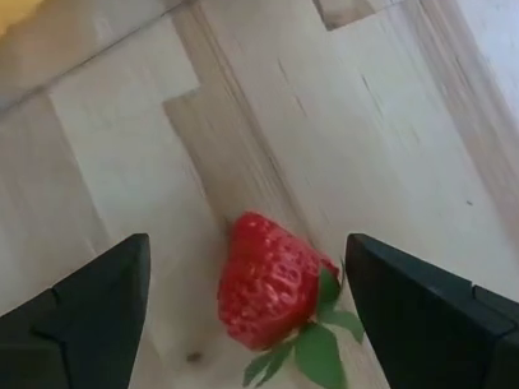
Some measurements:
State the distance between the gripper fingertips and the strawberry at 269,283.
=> 0.5 in.
